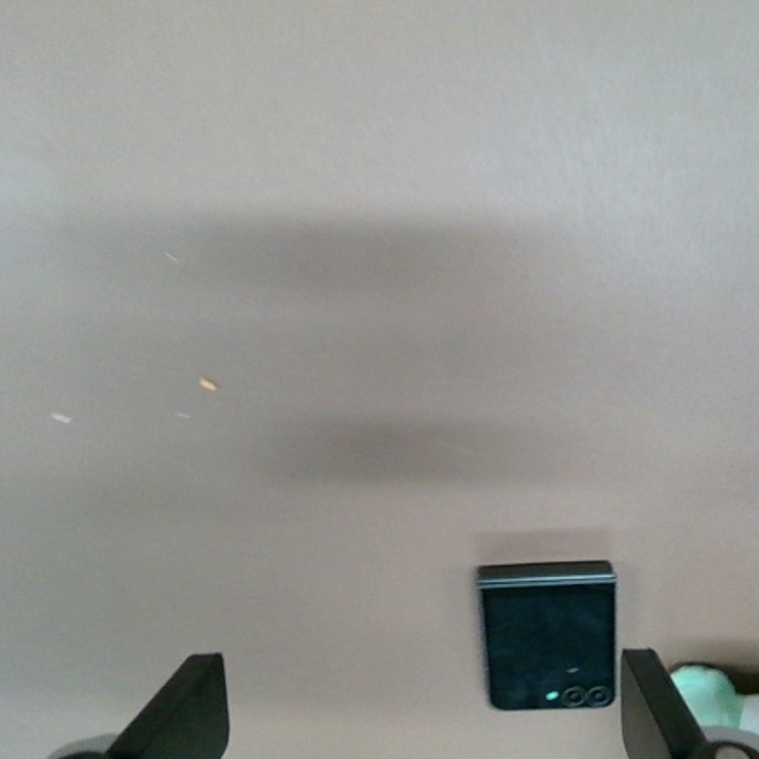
Input: The black phone — how wide is it in reality? (Unit: cm) Round it. Spell it out.
Output: Seven centimetres
Input: Let me know the depth of the black phone. (Unit: cm) Round it. Spell it out.
Output: Thirty-six centimetres
